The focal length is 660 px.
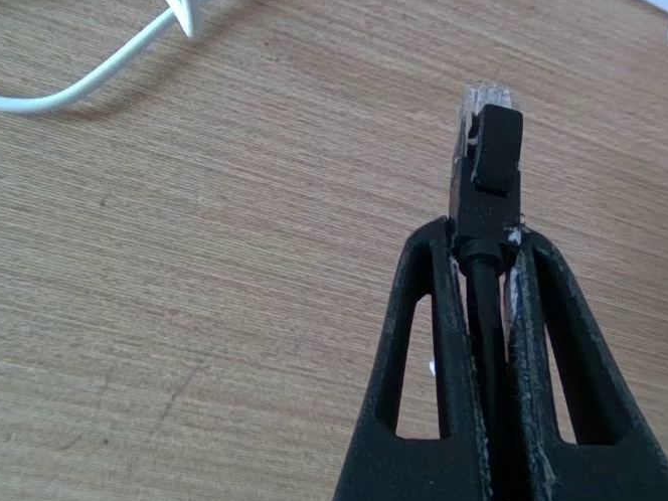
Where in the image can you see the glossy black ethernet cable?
(489,193)

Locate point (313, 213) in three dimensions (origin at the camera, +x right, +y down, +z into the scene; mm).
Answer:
(-4, -9, 155)

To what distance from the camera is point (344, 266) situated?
0.505 feet

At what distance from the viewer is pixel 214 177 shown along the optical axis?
15.3 centimetres

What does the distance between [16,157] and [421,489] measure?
0.116m

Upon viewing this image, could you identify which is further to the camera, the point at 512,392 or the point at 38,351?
the point at 38,351

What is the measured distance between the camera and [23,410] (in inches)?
5.43

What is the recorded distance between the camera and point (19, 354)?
0.140 metres

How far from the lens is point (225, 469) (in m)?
0.141

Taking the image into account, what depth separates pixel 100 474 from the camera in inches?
5.42

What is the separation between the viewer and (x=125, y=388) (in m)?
0.141

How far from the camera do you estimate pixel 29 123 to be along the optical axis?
14.9 cm

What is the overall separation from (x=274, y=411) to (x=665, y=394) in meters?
0.101

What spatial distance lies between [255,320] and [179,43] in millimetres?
67

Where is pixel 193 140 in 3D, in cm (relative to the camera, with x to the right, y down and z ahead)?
(-3.1, -2.5, 15.4)

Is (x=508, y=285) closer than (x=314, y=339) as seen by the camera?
Yes

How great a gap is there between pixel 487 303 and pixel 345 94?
0.268ft
